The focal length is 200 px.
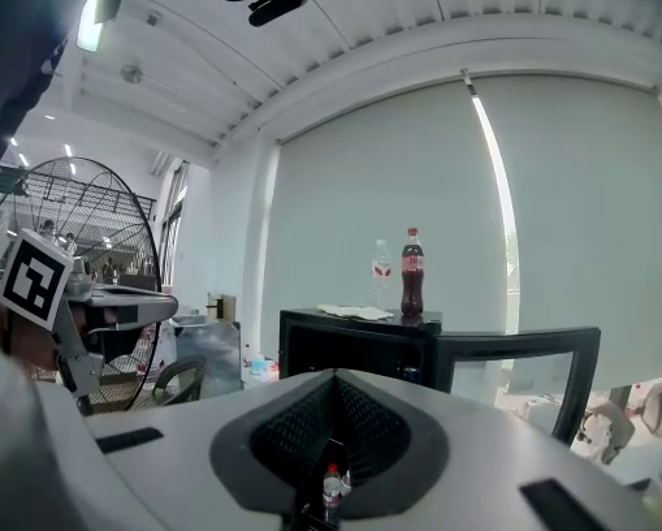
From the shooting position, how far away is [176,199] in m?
4.971

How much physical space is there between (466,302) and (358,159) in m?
1.214

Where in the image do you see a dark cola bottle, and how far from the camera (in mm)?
[411, 273], 526 mm

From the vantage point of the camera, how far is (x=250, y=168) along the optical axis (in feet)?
6.175

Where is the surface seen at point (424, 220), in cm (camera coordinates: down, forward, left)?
(-26.8, 107.5, -54.6)

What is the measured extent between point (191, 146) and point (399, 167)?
9.335 feet

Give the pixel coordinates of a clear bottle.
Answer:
[384, 276]

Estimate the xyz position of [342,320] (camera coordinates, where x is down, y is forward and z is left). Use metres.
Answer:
(0.122, 0.421, -0.026)

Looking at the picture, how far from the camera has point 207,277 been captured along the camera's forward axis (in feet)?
6.818

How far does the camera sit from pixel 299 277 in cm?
154.9

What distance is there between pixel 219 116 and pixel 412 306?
117.46 inches

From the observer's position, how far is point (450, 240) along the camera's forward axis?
0.984 metres

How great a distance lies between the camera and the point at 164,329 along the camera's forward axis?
1281mm

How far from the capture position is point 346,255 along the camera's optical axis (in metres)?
1.335

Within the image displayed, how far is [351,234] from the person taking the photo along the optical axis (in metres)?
1.334

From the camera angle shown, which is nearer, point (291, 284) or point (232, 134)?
point (291, 284)

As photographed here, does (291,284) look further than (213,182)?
No

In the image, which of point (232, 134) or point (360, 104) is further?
point (232, 134)

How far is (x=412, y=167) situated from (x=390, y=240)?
50.4 cm
